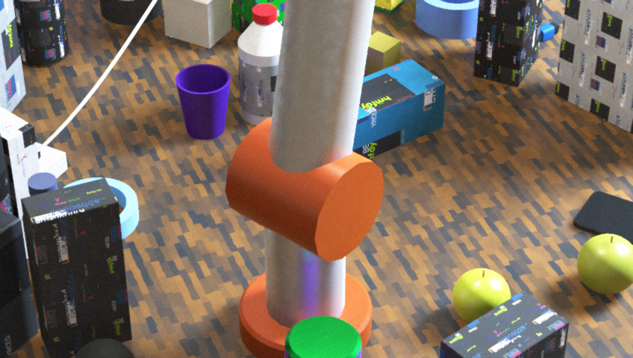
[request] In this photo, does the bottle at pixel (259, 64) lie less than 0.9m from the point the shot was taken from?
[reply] no
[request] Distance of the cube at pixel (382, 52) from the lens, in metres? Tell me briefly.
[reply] The camera is 1.97m from the cube at pixel (382, 52).
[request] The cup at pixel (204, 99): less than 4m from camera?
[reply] yes
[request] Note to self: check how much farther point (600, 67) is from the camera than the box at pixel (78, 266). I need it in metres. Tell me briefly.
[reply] Something like 0.38m.
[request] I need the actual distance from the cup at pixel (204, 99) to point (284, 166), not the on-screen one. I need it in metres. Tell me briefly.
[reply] Around 0.42m, point to point.
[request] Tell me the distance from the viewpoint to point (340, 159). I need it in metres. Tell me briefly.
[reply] It's 1.44m away.
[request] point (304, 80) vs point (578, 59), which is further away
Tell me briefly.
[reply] Probably point (578, 59).
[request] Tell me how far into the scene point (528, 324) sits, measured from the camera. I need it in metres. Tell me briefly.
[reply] Approximately 1.51m.
